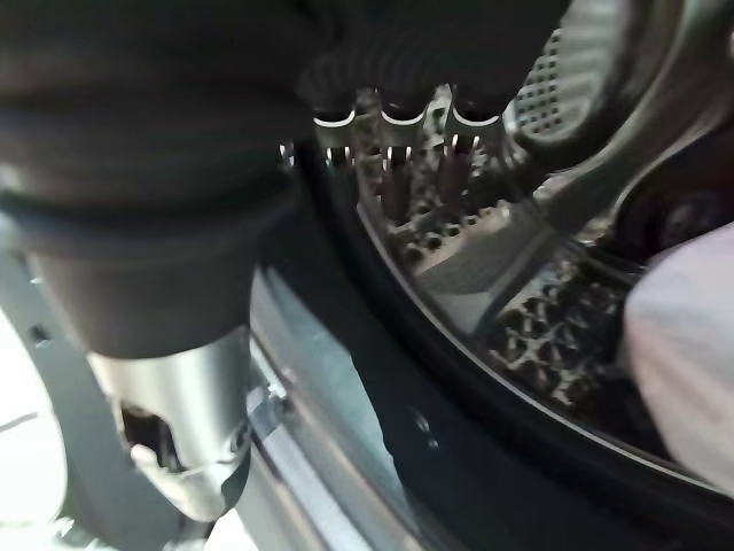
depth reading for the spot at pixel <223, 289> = 70 mm
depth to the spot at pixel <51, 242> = 53 mm
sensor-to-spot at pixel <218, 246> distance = 63 mm
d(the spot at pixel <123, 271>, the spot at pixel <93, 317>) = 12 mm
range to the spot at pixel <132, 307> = 64 mm
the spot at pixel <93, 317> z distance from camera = 63 mm
